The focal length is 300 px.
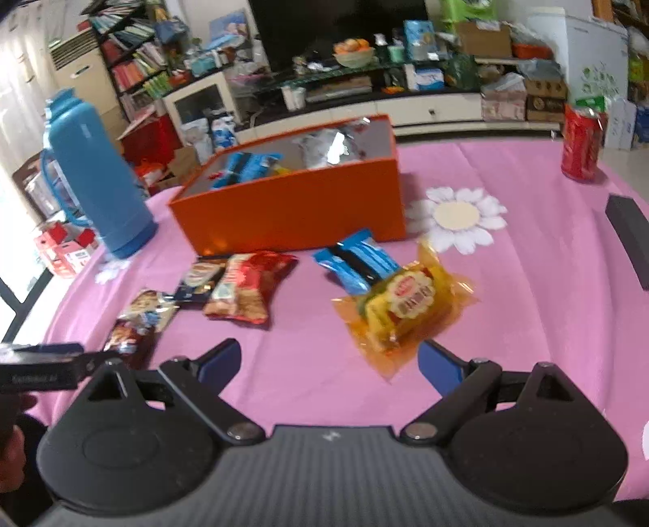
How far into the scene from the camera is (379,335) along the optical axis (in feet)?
0.740

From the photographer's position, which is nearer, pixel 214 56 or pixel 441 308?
pixel 441 308

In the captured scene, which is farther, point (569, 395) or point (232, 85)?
point (232, 85)

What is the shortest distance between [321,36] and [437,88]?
0.738m

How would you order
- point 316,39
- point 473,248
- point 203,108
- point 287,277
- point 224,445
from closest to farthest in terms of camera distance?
point 224,445 → point 473,248 → point 287,277 → point 316,39 → point 203,108

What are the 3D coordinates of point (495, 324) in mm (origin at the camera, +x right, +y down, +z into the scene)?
(139, 47, 232)

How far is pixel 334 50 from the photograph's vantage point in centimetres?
140.3

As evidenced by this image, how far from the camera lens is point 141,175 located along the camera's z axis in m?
1.585

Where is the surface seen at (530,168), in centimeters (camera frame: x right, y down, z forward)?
(31.9, -16.4, 39.7)

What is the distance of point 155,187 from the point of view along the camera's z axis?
1.544 m

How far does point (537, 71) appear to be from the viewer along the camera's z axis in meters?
1.054

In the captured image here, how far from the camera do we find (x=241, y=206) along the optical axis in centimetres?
32.6

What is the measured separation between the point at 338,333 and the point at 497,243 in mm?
199

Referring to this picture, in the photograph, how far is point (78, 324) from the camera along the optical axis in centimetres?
38.0

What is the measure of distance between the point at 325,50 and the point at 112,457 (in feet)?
6.249

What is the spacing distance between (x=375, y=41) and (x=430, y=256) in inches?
64.97

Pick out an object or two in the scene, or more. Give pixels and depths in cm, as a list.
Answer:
- yellow-orange pack (405, 307): 22.5 cm
- orange box (292, 211): 32.4 cm
- red can (579, 146): 31.2 cm
- dark red cookie pack (127, 337): 29.0 cm
- blue thermos (93, 178): 40.1 cm
- dark blue pack (198, 279): 34.1 cm

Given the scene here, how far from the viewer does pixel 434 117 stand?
1376mm
